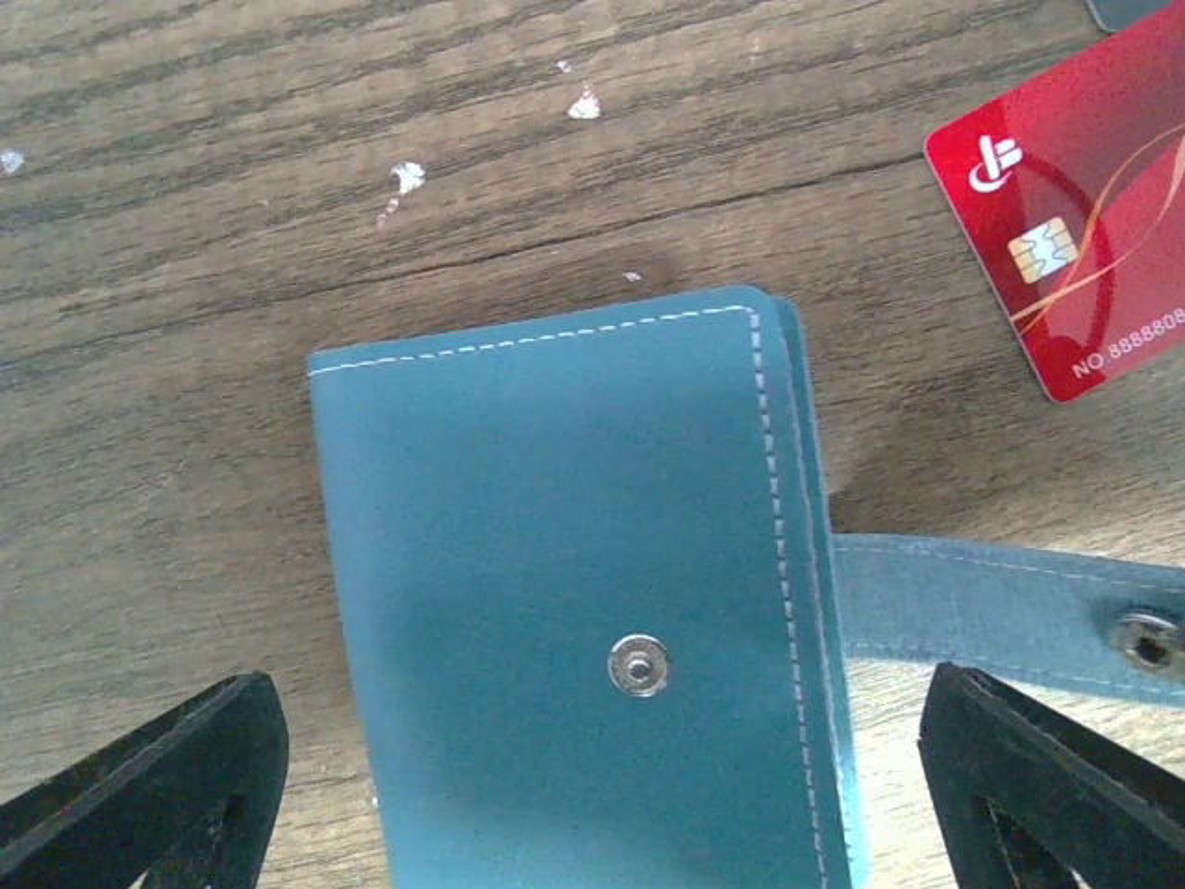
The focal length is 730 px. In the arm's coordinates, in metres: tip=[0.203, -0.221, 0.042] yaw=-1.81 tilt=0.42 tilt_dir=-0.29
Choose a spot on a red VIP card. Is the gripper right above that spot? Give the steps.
Red VIP card: at (1060, 175)
Spot straight below the gripper: (603, 692)
Error right in the image ≈ 0.083 m
Error up in the image ≈ 0.083 m
Image right, in the arm's axes = (cos(yaw), sin(yaw)) = (cos(-1.81), sin(-1.81)) = (-0.237, -0.972)
Image up, in the arm's axes = (-sin(yaw), cos(yaw)) = (0.972, -0.237)
Move = error right · image right + error up · image up = 0.083 · (-0.237, -0.972) + 0.083 · (0.972, -0.237) = (0.061, -0.100) m
Goal = tip + move = (0.203, -0.221) + (0.061, -0.100) = (0.264, -0.321) m
Length of the move = √(0.061² + (-0.100)²) = 0.117 m
Lined up (within 0.02 m)? 0.117 ≥ 0.02, so no
